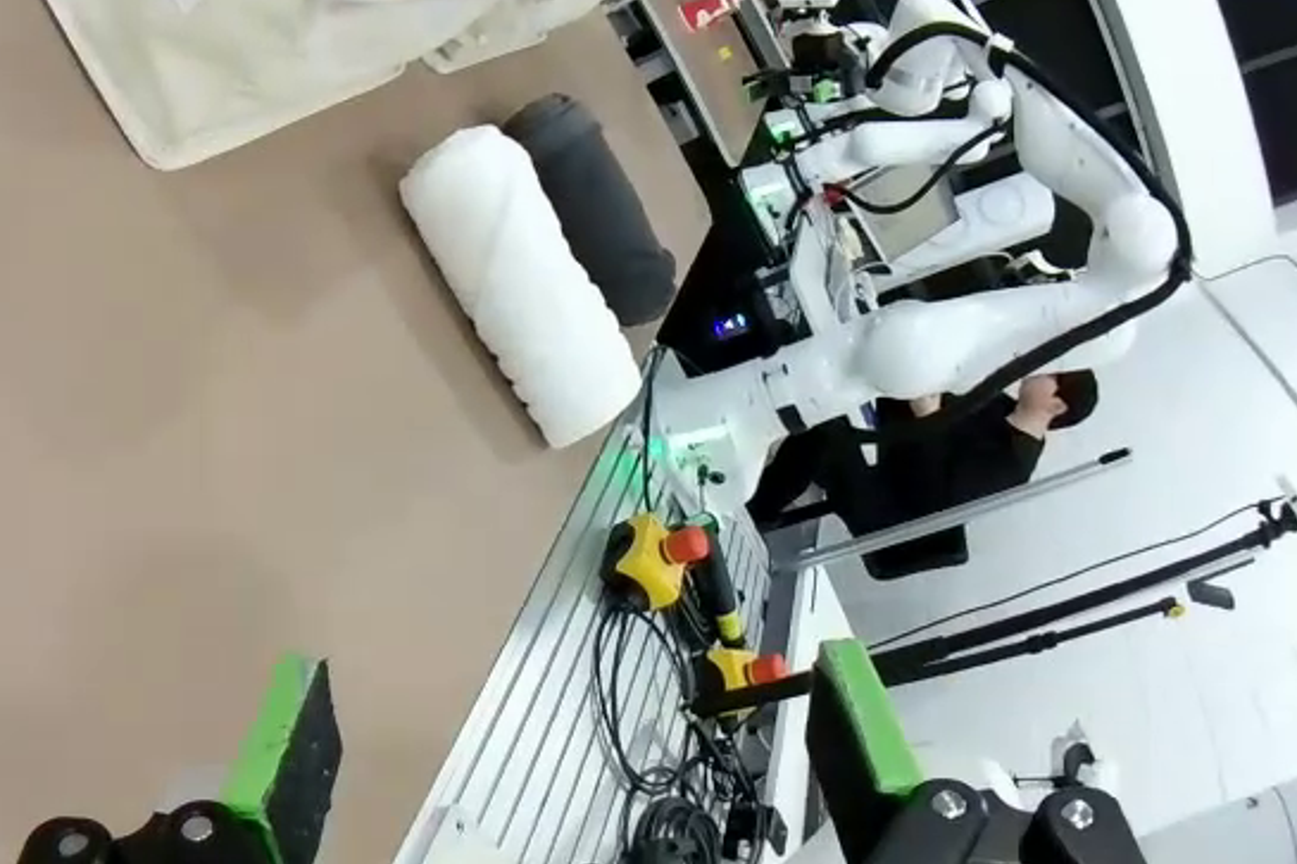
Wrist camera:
Is the breadth of the white towel located at [474, 196] smaller than 60mm?
a: Yes b: No
b
From end to end, how long is the white towel located at [474, 196]?
a: 207mm b: 113mm
a
